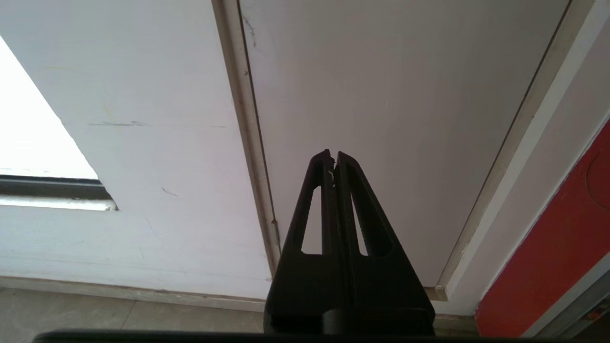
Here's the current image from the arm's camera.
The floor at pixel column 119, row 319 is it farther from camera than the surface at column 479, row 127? Yes
